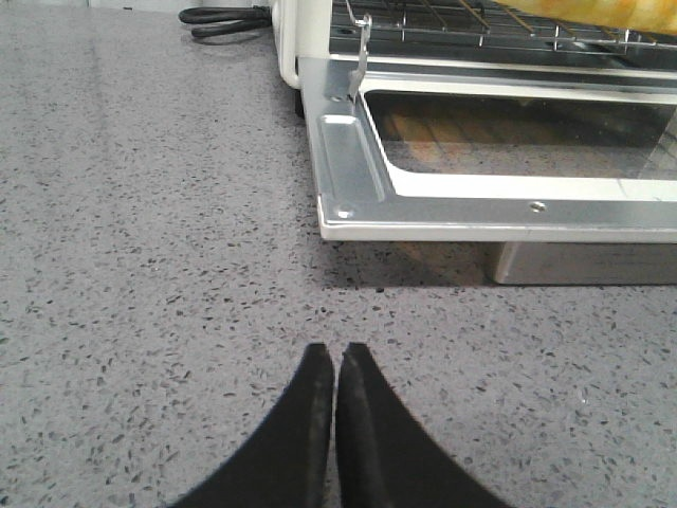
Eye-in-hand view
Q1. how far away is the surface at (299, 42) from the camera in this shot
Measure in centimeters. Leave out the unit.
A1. 29.7

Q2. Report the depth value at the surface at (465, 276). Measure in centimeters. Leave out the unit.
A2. 21.4

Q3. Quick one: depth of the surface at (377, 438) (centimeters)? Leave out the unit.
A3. 7.6

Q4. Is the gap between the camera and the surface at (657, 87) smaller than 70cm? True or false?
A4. true

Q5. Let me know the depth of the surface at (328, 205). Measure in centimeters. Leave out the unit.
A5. 18.7

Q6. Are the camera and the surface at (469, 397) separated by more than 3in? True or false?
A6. true

